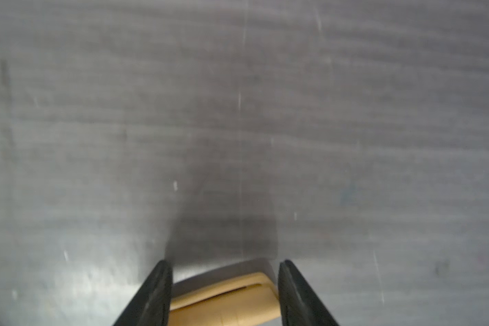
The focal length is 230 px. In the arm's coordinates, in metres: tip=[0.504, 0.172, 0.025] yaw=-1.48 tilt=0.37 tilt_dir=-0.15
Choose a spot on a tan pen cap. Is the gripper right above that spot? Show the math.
Tan pen cap: at (222, 302)
Going straight down, the gripper lands at: (223, 261)
Gap right in the image: about 0.000 m
Gap up in the image: about -0.014 m
Image right, in the arm's axes = (cos(yaw), sin(yaw)) = (cos(-1.48), sin(-1.48)) = (0.091, -0.996)
Image up, in the arm's axes = (-sin(yaw), cos(yaw)) = (0.996, 0.091)
Move = gap right * image right + gap up * image up = 0.000 * (0.091, -0.996) + (-0.014) * (0.996, 0.091) = (-0.014, -0.001) m
New position = tip + move = (0.504, 0.172) + (-0.014, -0.001) = (0.490, 0.171) m
Length of the move = sqrt((-0.014)^2 + (-0.001)^2) = 0.014 m
Lined up (within 0.02 m)? 0.014 < 0.02, so yes
